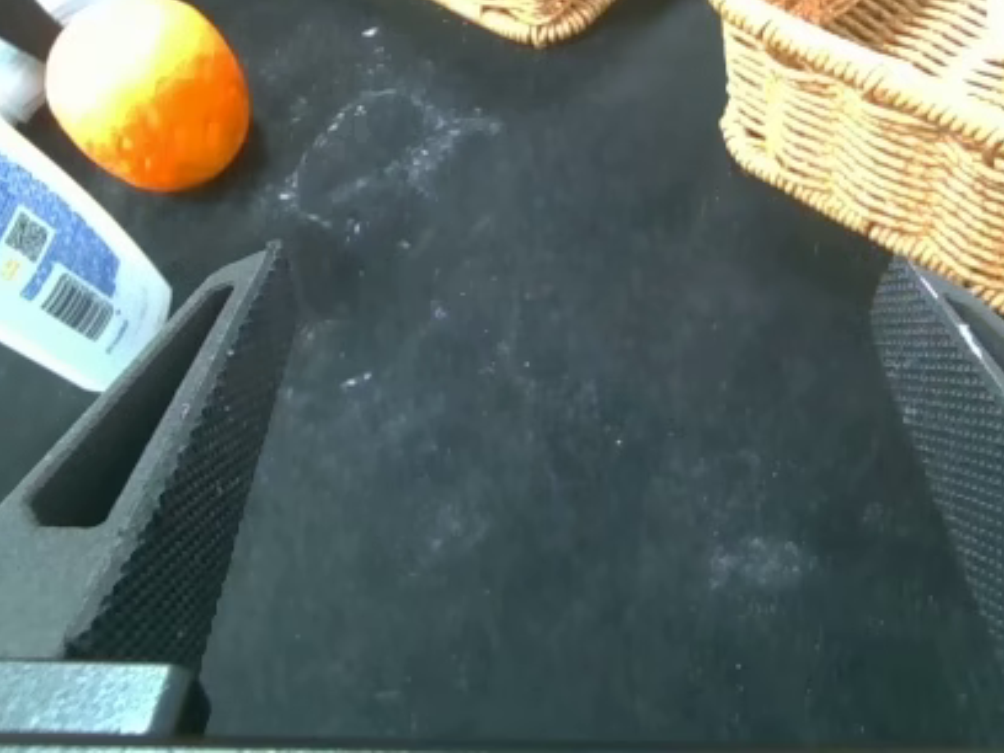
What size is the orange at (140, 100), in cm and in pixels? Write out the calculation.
Real span ≈ 7.0 cm
Edges: (88, 153), (213, 28)
Apparent span = √((213 - 88)² + (153 - 28)²) = 177 px
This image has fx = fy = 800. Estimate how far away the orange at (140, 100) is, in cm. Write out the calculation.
Depth = focal length × real span / apparent span = 800 × 7.0 / 177 = 31.6 cm
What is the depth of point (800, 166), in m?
0.25
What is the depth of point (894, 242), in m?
0.24
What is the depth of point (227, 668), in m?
0.23
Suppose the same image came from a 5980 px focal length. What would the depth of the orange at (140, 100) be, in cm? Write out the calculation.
Depth = focal length × real span / apparent span = 5980 × 7.0 / 177 = 236.5 cm
